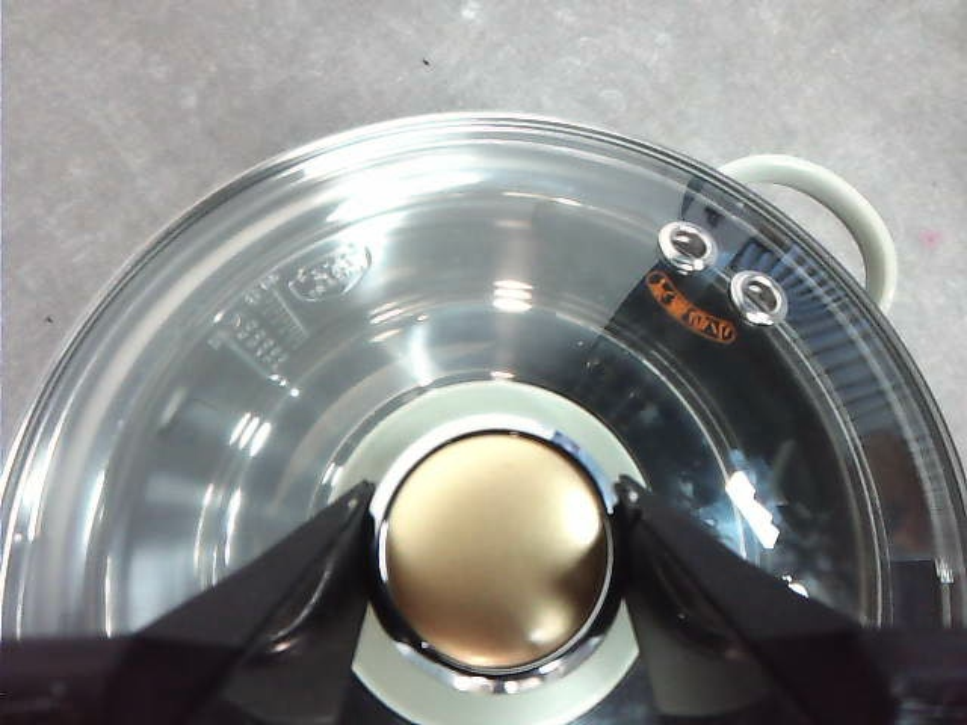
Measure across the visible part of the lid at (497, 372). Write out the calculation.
Actual span ≈ 22.7 cm
Opposite edges: (48, 378), (912, 367)
Span in pixels = √((912 - 48)² + (378 - 367)²) = 864 px
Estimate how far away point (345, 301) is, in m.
0.206
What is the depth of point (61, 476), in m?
0.175
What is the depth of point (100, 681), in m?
0.084
